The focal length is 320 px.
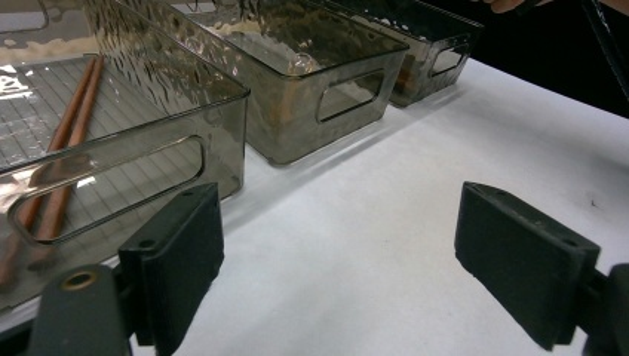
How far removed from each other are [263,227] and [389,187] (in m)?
0.11

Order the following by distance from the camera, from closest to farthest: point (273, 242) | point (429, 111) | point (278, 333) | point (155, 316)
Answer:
point (155, 316) < point (278, 333) < point (273, 242) < point (429, 111)

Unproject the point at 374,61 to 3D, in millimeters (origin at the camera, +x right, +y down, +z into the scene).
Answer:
(48, -94, 259)

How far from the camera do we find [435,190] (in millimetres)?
266

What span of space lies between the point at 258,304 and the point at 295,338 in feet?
0.09

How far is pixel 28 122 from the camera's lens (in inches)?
9.67

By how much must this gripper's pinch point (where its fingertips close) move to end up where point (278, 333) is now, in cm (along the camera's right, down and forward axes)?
(-2.8, 7.0, 4.7)

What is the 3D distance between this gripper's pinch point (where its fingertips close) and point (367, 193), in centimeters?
13.9

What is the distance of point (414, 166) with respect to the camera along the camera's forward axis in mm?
286

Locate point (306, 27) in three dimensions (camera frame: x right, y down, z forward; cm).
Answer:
(-0.9, -17.5, 37.2)

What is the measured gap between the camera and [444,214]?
0.25 metres

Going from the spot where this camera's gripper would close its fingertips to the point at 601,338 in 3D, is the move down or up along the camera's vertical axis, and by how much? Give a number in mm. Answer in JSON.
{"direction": "down", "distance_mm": 22}

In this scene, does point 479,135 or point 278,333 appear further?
point 479,135

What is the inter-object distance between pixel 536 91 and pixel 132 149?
55.7cm

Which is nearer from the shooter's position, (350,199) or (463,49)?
(350,199)

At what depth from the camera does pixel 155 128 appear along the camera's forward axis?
0.478ft

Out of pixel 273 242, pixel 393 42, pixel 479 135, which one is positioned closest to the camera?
pixel 273 242

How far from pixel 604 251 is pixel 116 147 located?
33.1cm

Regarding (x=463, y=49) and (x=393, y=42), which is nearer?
(x=393, y=42)

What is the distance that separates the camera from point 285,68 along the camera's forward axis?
39.1cm

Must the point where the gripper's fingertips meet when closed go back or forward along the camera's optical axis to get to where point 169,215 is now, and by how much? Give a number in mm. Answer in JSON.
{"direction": "back", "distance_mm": 37}

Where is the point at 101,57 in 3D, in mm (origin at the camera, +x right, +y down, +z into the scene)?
(-219, -125, 329)

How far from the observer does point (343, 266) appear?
196 millimetres

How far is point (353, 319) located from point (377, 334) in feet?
0.05

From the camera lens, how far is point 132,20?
0.25m

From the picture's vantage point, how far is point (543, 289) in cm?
7.0

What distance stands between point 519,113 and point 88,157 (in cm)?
46.2
